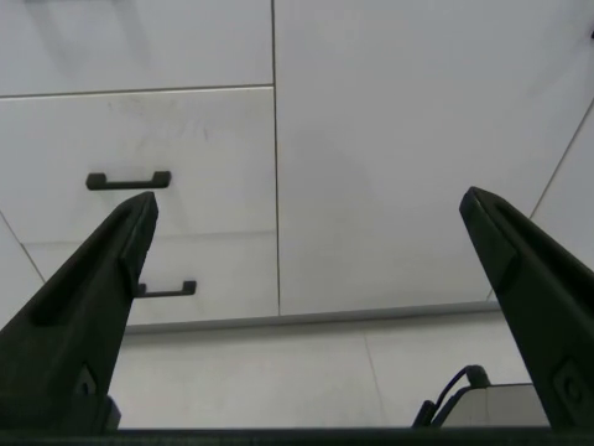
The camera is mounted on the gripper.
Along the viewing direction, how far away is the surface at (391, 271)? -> 67.4cm.
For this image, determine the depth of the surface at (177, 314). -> The camera is 69.4cm from the surface at (177, 314).
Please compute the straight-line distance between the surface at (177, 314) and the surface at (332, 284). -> Straight line: 27.1cm.
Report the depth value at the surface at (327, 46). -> About 43.0cm from the camera.
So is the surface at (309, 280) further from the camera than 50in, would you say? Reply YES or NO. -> NO
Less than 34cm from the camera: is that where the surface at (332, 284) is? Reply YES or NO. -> NO
